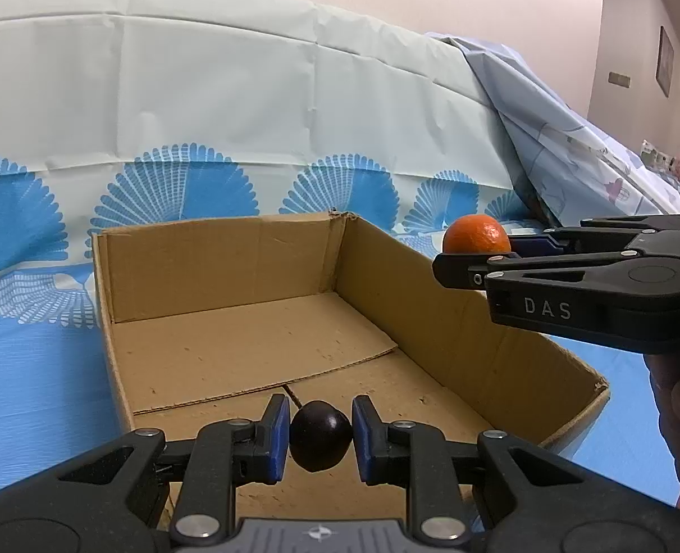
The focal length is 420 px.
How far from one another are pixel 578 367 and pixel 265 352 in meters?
0.274

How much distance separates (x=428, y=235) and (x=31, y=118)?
0.725m

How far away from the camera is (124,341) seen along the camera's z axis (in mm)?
357

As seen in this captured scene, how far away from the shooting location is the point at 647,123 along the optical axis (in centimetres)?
233.6

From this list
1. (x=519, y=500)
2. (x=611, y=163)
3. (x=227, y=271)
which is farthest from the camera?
(x=611, y=163)

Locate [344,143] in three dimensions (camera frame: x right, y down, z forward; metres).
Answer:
(0.009, -0.236, 0.719)

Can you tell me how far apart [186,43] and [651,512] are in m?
0.657

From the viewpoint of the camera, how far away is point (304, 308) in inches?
18.46

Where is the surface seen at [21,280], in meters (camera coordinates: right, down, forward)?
(-0.420, -0.003, 0.437)

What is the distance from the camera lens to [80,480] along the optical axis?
6.6 cm

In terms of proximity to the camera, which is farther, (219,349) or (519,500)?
(219,349)

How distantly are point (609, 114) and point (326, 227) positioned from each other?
290.4cm

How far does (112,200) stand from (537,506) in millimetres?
571

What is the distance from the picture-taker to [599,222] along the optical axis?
200mm

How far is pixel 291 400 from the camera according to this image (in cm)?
34.6

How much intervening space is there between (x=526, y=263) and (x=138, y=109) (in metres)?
0.533

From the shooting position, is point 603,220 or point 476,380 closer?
point 603,220

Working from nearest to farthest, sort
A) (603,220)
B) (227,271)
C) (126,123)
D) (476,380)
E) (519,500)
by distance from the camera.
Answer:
1. (519,500)
2. (603,220)
3. (476,380)
4. (227,271)
5. (126,123)

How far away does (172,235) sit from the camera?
0.374m

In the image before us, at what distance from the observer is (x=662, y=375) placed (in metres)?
0.136

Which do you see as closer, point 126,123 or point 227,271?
point 227,271

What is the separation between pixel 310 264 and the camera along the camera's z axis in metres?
0.479

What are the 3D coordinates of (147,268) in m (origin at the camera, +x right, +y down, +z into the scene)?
(-0.185, -0.010, 0.374)
